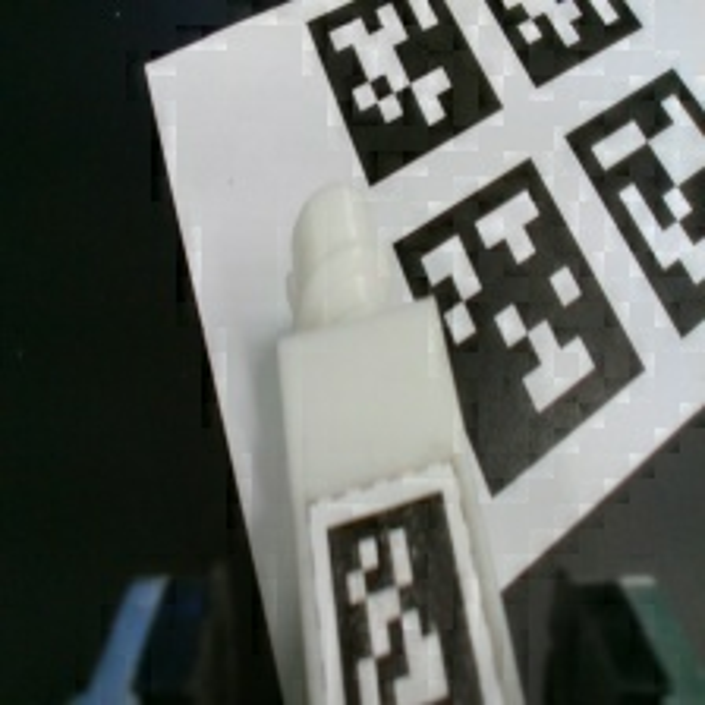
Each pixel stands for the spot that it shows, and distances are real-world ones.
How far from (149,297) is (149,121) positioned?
0.127ft

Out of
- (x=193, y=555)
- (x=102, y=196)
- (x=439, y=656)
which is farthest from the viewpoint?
(x=102, y=196)

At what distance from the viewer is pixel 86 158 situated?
14.3 cm

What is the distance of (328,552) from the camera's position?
0.08 m

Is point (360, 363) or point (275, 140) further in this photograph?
point (275, 140)

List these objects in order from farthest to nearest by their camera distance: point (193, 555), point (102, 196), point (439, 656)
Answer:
1. point (102, 196)
2. point (193, 555)
3. point (439, 656)

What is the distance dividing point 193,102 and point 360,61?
0.05m

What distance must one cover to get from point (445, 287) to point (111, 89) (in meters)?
0.11

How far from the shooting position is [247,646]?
0.329ft

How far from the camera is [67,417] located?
116 millimetres

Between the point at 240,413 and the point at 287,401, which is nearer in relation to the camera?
the point at 287,401

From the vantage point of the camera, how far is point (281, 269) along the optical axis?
132 mm

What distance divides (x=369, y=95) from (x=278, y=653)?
0.326ft

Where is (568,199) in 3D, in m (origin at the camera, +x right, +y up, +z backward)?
(0.061, 0.024, -0.145)

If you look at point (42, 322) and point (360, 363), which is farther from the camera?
point (42, 322)

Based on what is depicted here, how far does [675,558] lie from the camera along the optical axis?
0.11m

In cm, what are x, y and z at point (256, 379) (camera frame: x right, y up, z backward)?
(-2.5, -0.4, -12.1)

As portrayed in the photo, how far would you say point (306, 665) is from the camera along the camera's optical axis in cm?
7.3

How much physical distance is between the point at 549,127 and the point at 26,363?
14.9cm

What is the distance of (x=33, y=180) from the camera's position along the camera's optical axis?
0.459ft

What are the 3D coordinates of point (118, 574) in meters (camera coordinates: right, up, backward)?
(-0.050, -0.027, -0.104)

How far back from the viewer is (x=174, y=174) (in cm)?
14.2

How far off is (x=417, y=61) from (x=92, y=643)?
0.13m
